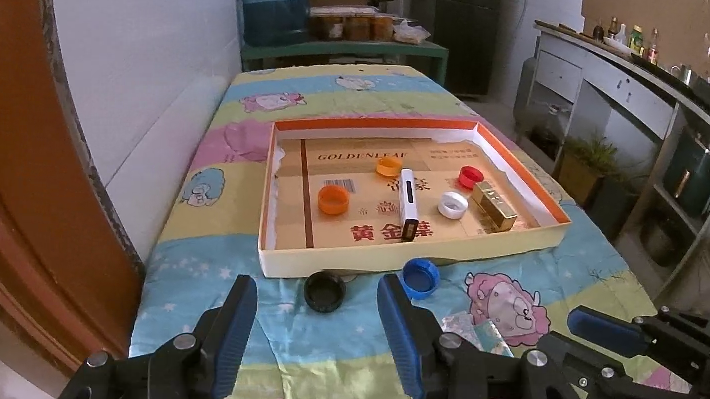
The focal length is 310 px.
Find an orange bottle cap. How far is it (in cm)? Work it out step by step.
Location: (333, 199)
Edges: (317, 199), (349, 199)
Size in the image = 349 - 317 = 32 px
True size ≈ 3.1 cm
Distance from the camera = focal length * true size / size in the image = 310 * 3.1 / 32 = 30.0 cm
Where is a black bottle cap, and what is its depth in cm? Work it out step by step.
Location: (324, 292)
Edges: (303, 292), (346, 292)
Size in the image = 346 - 303 = 43 px
True size ≈ 3.1 cm
Distance from the camera = focal length * true size / size in the image = 310 * 3.1 / 43 = 22.3 cm
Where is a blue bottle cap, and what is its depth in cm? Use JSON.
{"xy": [419, 278], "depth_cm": 22.9}
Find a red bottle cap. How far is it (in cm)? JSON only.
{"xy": [469, 176], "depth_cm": 33.6}
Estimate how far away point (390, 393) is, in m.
0.162
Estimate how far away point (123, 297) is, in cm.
21.5
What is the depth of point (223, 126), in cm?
46.7
